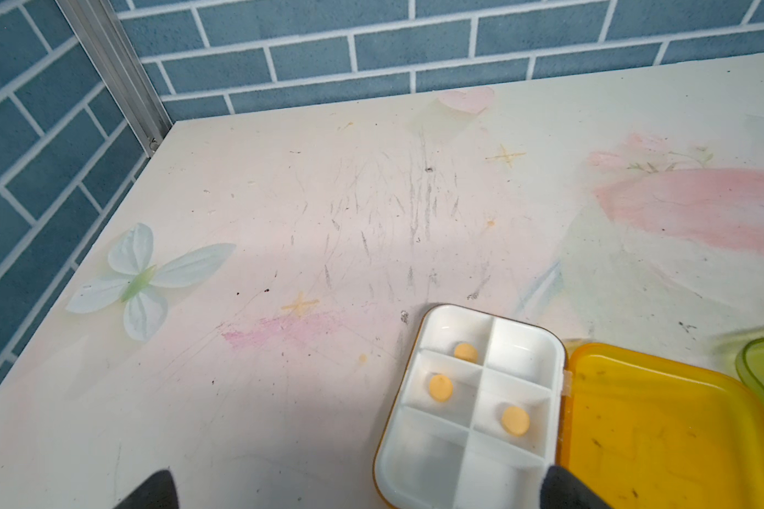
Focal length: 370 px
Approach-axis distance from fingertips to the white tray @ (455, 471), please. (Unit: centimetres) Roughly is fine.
4 cm
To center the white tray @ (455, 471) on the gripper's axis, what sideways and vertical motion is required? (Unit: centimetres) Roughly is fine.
Right by 4 cm, down by 6 cm
